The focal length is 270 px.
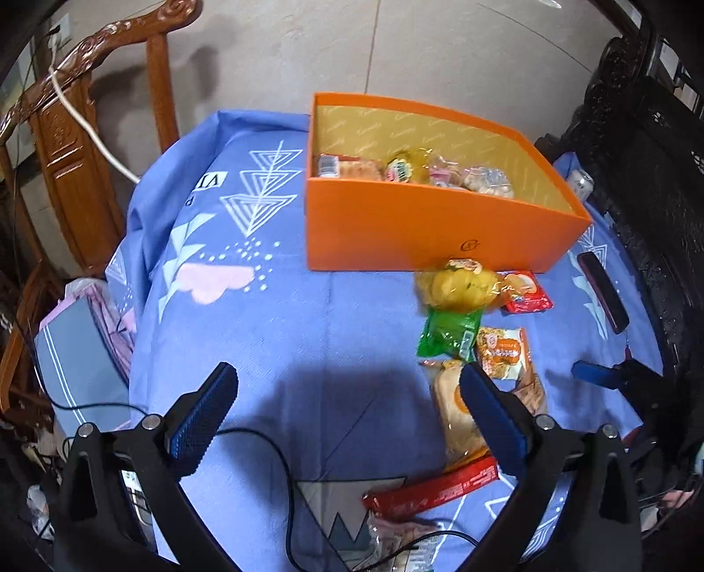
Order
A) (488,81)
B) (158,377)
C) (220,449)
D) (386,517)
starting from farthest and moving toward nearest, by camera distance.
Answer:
(488,81)
(158,377)
(220,449)
(386,517)

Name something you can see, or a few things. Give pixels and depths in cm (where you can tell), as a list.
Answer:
- glossy green pouch (450,331): 22.1 cm
- puffy yellow bag (458,286): 23.3 cm
- blue cloth (273,317): 24.6 cm
- long red bar (433,486): 16.6 cm
- carved wooden chair (66,133)
- flat red pack (525,293): 26.1 cm

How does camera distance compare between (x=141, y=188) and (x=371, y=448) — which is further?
(x=141, y=188)

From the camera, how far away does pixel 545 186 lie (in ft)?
0.96

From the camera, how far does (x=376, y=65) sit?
0.35m

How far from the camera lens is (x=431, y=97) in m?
0.41

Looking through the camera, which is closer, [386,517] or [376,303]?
[386,517]

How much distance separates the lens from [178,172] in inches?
12.28

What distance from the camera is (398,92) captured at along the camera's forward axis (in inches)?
15.87

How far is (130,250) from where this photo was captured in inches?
12.56

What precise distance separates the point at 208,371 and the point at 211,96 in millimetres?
482

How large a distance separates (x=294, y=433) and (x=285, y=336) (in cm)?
8.7

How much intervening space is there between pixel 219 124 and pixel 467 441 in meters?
0.54

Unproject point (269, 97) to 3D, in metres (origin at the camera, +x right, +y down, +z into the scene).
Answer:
(-0.146, -0.356, 0.393)

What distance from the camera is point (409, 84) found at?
38.7cm

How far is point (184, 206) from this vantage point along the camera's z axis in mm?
328

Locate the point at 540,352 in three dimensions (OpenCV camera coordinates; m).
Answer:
(0.222, 0.072, 0.250)

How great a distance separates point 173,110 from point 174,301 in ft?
0.91
